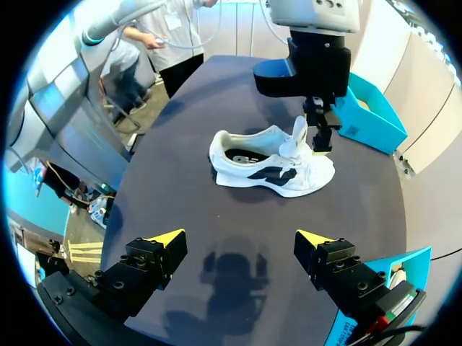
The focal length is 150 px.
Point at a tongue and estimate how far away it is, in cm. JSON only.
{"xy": [291, 148], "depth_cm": 25.0}
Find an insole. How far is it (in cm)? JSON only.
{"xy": [240, 155], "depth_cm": 33.0}
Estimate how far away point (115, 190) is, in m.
0.65
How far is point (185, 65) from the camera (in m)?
0.73
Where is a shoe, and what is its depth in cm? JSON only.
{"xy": [271, 158], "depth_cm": 26.2}
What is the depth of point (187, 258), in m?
0.28
